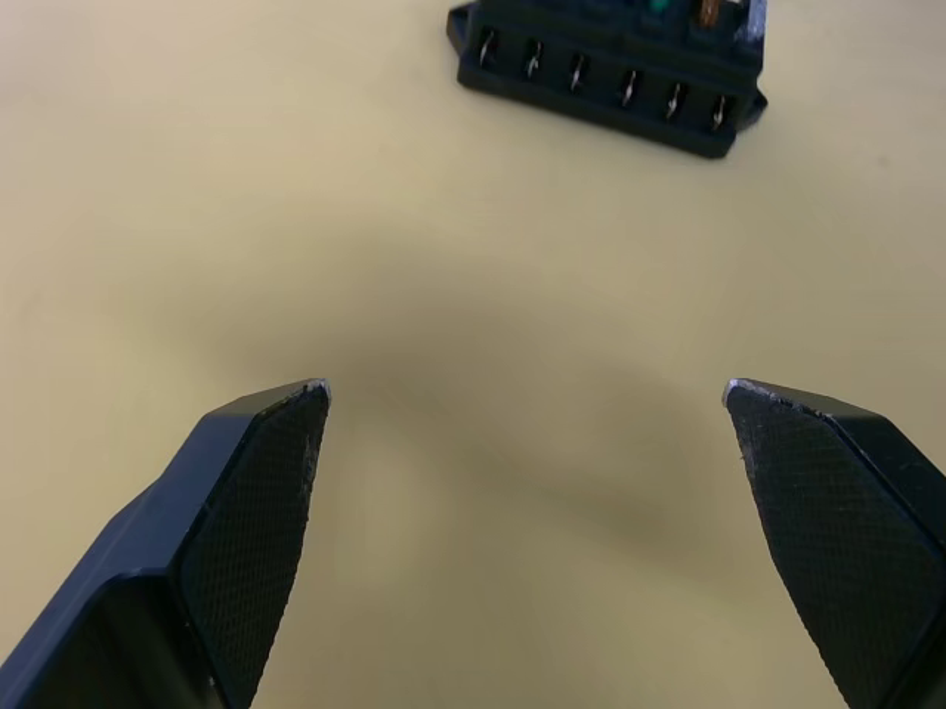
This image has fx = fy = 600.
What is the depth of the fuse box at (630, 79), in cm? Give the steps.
Actual size ≈ 9.8 cm
Edge pixels: (457, 79), (757, 79)
Size in the image = 757 − 457 = 300 px
Distance from the camera = focal length × actual size / size in the image = 600 × 9.8 / 300 = 19.6 cm
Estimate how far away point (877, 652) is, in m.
0.066
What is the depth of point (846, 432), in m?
0.073
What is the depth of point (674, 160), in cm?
20.5
